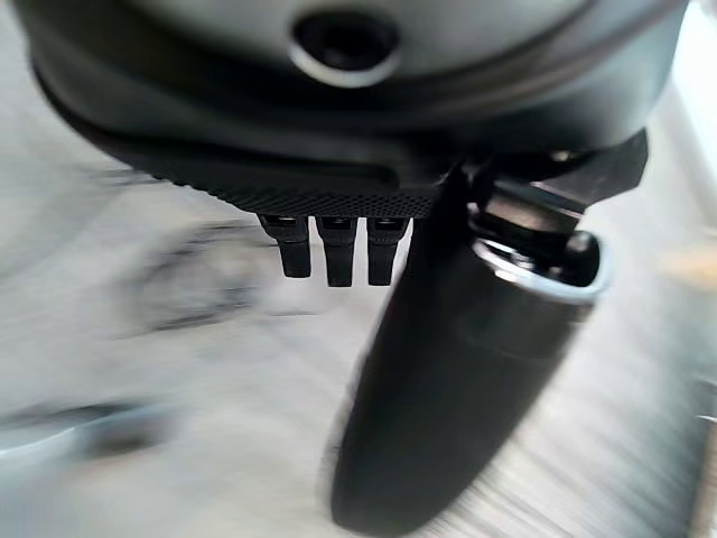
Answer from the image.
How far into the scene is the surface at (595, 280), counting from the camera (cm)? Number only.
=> 7.0
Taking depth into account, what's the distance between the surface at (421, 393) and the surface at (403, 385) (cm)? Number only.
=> 0.5
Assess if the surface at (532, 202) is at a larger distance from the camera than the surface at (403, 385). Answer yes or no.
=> No
